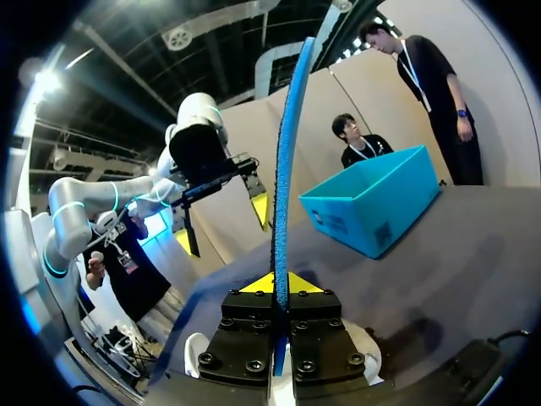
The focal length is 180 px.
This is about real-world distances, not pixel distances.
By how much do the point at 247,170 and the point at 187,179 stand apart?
0.091 metres

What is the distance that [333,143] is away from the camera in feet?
5.631

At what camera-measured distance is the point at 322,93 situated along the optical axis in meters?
1.597

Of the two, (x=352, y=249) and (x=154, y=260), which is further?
(x=154, y=260)

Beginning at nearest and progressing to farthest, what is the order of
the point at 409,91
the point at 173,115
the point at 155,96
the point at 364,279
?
the point at 364,279, the point at 409,91, the point at 155,96, the point at 173,115

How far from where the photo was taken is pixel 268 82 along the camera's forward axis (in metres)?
4.592

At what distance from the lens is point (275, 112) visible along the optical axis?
5.633 feet

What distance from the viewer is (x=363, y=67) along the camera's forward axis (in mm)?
1364

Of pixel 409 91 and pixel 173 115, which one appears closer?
pixel 409 91

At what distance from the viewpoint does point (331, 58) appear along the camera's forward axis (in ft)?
13.148

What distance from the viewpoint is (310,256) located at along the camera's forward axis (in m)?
0.499

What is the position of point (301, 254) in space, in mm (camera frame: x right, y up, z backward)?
(59, -145, -547)

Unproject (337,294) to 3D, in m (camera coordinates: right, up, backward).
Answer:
(0.104, -0.164, -0.297)

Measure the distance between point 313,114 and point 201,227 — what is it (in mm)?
1741

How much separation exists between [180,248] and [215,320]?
67.20 inches

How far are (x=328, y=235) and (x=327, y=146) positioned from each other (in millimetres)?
1415

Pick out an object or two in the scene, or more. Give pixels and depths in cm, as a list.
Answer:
- insole [285,169]: 8.4 cm

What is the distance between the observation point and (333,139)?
5.602 ft
